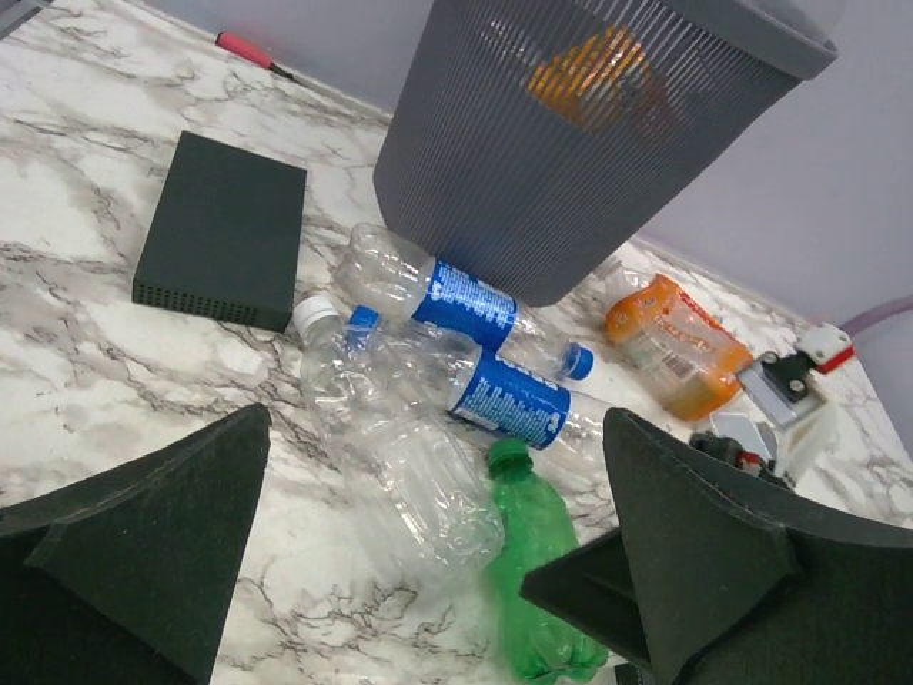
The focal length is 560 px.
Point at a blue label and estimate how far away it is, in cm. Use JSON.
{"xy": [511, 400], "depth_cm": 40.2}
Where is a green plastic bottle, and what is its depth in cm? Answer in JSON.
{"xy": [547, 650], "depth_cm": 29.9}
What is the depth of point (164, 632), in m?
0.096
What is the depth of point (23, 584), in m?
0.066
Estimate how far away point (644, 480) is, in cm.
11.6
